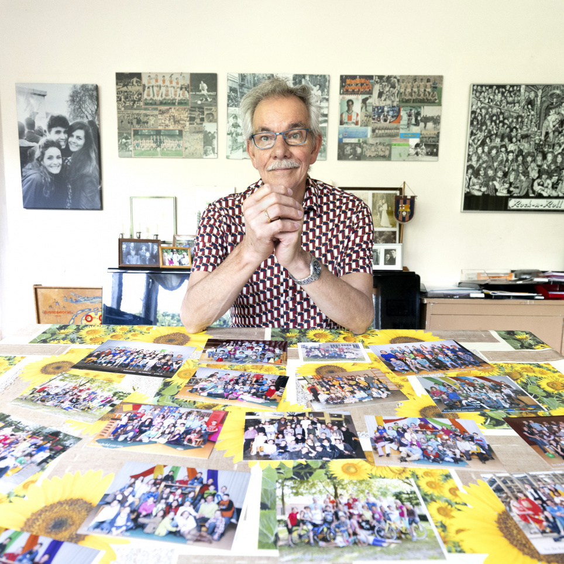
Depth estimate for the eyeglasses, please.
1.40 m
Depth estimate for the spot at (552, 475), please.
0.81 m
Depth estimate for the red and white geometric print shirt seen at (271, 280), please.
1.52 m
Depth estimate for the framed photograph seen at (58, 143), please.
2.58 m
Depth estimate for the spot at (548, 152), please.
2.51 m
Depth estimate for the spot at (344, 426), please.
0.89 m
